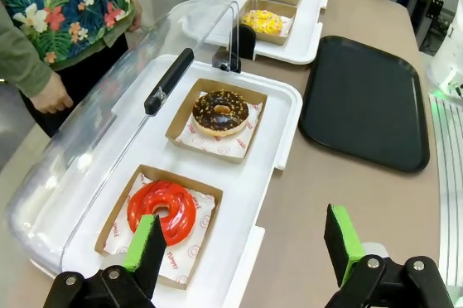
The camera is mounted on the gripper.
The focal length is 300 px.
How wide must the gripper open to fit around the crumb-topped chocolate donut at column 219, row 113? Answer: I'd estimate 92 millimeters.
